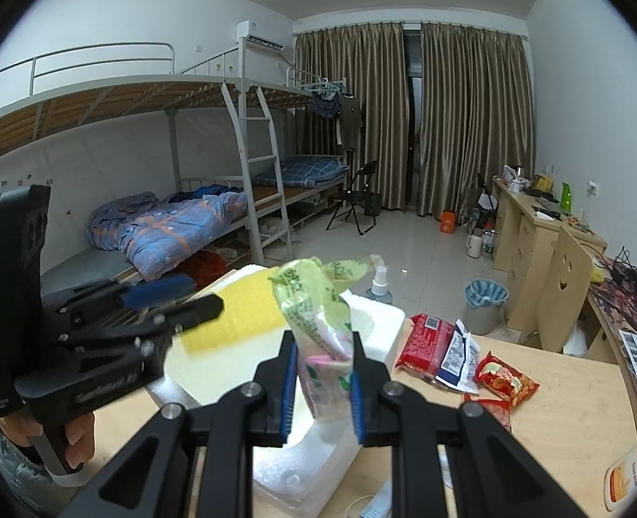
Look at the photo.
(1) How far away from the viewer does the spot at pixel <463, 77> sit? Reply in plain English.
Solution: The distance between the lens and the spot at pixel <463, 77> is 230 centimeters.
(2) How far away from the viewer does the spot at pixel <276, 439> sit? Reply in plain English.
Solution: The distance between the lens and the spot at pixel <276, 439> is 6 centimeters.
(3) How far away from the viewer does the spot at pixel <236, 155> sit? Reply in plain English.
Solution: The distance between the lens and the spot at pixel <236, 155> is 286 centimeters.
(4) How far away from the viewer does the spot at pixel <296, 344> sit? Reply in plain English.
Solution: The distance between the lens and the spot at pixel <296, 344> is 11 centimeters.
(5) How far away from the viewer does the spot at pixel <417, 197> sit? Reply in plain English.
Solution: The distance between the lens and the spot at pixel <417, 197> is 329 centimeters.
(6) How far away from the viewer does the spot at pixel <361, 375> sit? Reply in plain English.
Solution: The distance between the lens and the spot at pixel <361, 375> is 9 centimeters.
